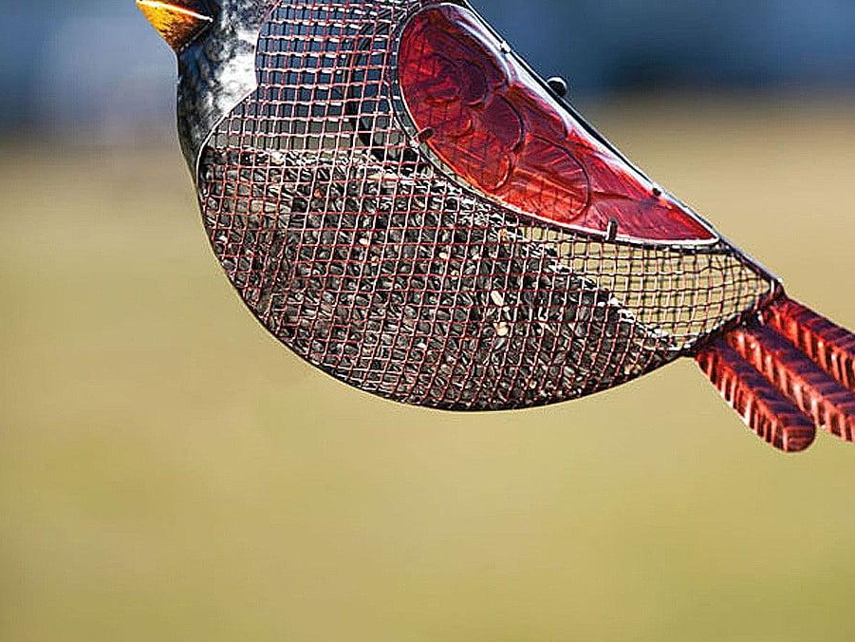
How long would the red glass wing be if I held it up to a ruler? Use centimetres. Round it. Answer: 16cm
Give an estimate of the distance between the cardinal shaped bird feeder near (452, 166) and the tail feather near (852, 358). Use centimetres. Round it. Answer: 19cm
